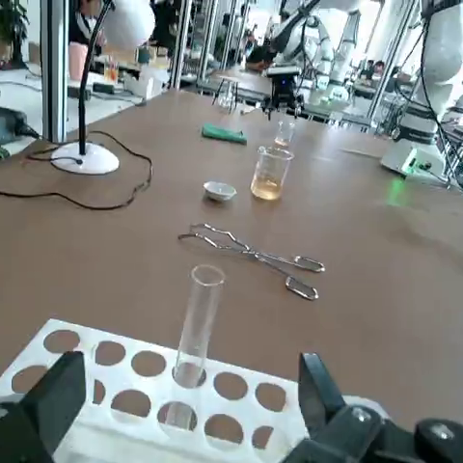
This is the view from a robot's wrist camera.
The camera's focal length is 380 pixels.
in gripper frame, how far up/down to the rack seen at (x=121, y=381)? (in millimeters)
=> down 49
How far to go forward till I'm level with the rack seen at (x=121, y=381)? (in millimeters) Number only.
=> 70
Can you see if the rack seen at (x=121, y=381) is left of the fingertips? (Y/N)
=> Y.
